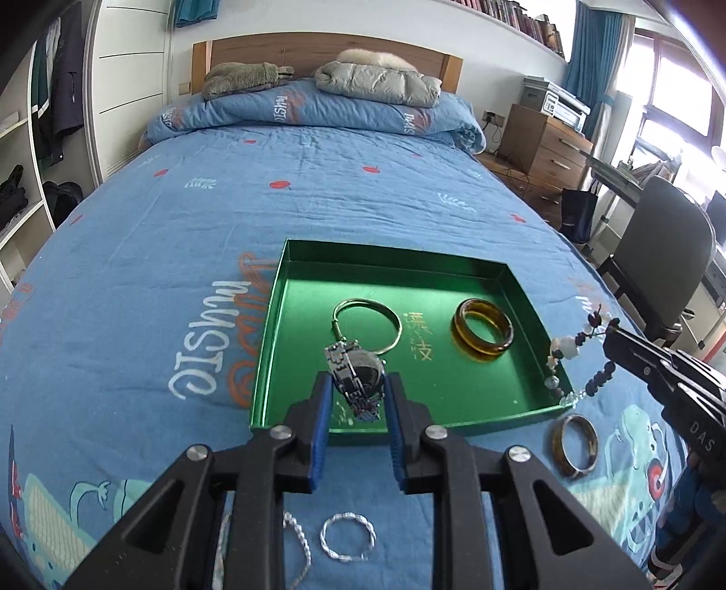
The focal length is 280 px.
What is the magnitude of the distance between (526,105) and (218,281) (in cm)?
201.1

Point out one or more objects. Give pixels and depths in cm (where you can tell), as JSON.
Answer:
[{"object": "amber bangle", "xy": [482, 330]}, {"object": "silver watch", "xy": [356, 375], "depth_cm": 11.4}, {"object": "chair", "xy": [658, 254]}, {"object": "silver twisted ring", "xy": [347, 536]}, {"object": "wooden dresser", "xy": [540, 149], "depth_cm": 119.7}, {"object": "brown bangle", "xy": [574, 446]}]

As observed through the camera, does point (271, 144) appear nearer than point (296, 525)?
No

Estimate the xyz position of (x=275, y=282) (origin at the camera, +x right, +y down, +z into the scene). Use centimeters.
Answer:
(-8.0, -2.3, 25.9)

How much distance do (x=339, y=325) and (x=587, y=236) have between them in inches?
72.26

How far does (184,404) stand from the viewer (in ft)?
0.627

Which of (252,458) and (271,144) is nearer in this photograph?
(252,458)

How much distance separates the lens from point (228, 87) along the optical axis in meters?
0.797

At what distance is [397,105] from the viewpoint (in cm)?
95.9

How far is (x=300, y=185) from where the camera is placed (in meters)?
0.503

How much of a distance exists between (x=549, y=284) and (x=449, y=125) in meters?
0.992

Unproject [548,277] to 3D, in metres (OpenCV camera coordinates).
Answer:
(0.341, -0.050, 0.417)

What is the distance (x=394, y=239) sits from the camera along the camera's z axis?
410 mm

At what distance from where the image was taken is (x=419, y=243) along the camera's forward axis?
413 millimetres

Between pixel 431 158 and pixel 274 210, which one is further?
pixel 431 158

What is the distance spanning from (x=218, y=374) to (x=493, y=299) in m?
0.335

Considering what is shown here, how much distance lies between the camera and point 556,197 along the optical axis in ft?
4.615

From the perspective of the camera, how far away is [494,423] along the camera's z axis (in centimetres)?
19.3
